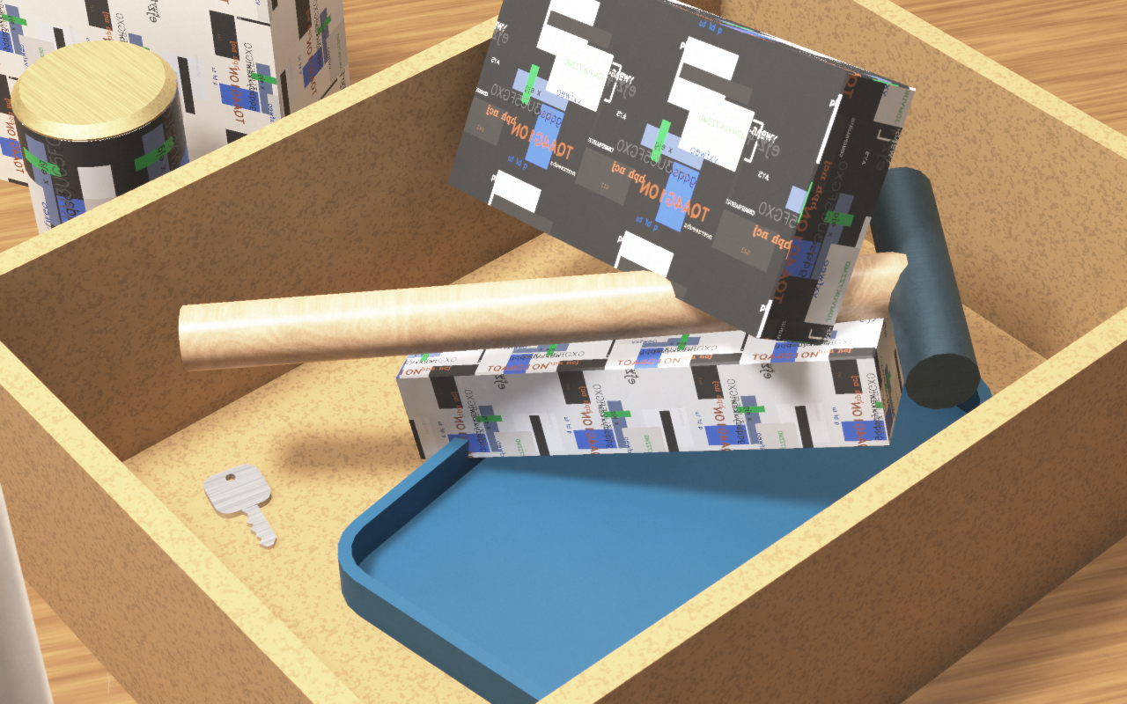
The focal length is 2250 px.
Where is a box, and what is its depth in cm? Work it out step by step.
Pixel: (685, 153)
Edge pixels: (628, 271), (722, 18)
Size in the image = sqrt((722 - 628)**2 + (271 - 18)**2) = 270 px
Real size ~ 10.0 cm
Distance = focal length * real size / size in the image = 2250 * 10.0 / 270 = 83.3 cm
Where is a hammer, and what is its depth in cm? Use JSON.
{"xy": [607, 311], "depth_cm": 83.1}
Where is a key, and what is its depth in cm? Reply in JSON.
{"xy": [242, 499], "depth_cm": 89.0}
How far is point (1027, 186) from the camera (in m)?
0.910
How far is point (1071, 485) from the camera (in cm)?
81.8
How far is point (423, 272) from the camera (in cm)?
97.3
